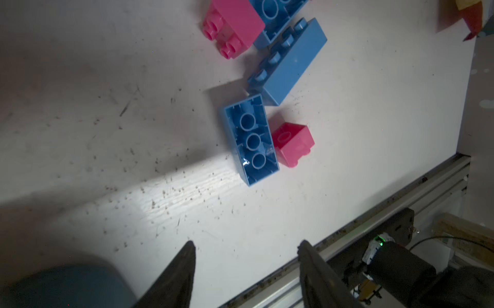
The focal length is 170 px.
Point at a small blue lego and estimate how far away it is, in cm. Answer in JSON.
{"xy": [276, 12], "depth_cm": 12.4}
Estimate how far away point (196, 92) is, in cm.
13.5
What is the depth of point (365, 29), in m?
0.186
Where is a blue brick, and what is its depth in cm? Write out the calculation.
Position in the image: (282, 68)
Endpoints: (262, 95), (316, 20)
Size in the image = √((316 - 262)² + (95 - 20)²) = 92 px
Actual size ≈ 6.5 cm
Distance = focal length × actual size / size in the image = 170 × 6.5 / 92 = 12.0 cm
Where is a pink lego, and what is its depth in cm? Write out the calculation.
Position in the image: (294, 142)
Endpoints: (278, 128), (304, 155)
Size in the image = √((304 - 278)² + (155 - 128)²) = 37 px
Actual size ≈ 3.4 cm
Distance = focal length × actual size / size in the image = 170 × 3.4 / 37 = 15.6 cm
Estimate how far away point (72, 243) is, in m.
0.124
